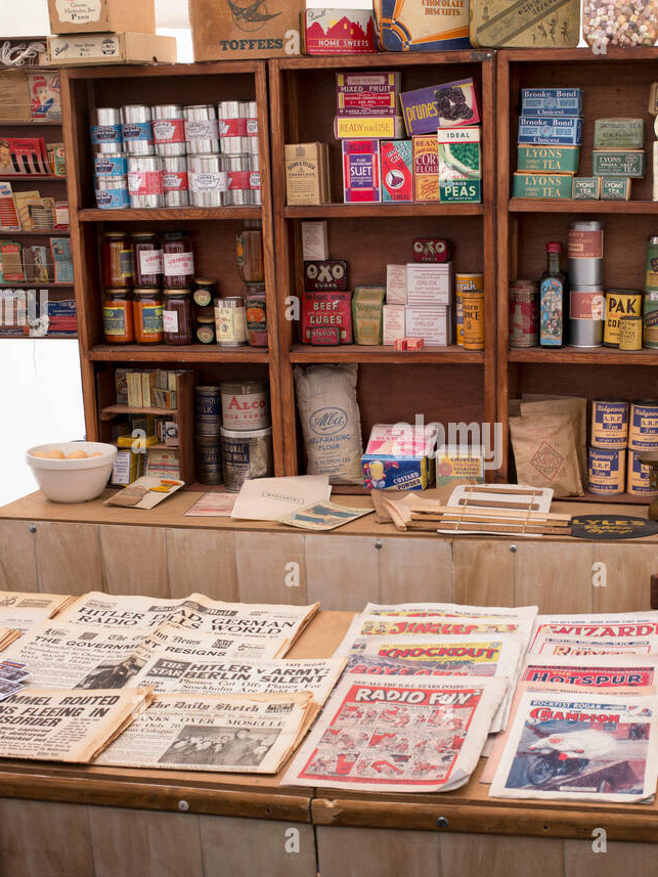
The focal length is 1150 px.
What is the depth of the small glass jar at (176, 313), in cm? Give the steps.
Opposite edges: (178, 289), (178, 344)
Real size ≈ 19.3 cm
Size in pixels = 344 − 289 = 55 px
Distance = focal length × real size ÷ size in pixels = 1150 × 19.3 ÷ 55 = 403.5 cm
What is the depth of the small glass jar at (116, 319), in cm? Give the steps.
Opposite edges: (117, 288), (119, 343)
Real size ≈ 19.4 cm
Size in pixels = √((119 − 117)² + (343 − 288)²) = 55 px
Distance = focal length × real size ÷ size in pixels = 1150 × 19.4 ÷ 55 = 405.6 cm
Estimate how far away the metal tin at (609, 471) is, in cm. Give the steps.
Opposite edges: (607, 448), (607, 495)
Real size ≈ 15.9 cm
Size in pixels = 495 − 448 = 47 px
Distance = focal length × real size ÷ size in pixels = 1150 × 15.9 ÷ 47 = 389.0 cm
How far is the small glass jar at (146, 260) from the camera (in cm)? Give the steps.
Opposite edges: (146, 232), (149, 287)
Real size ≈ 19.4 cm
Size in pixels = √((149 − 146)² + (287 − 232)²) = 55 px
Distance = focal length × real size ÷ size in pixels = 1150 × 19.4 ÷ 55 = 405.6 cm
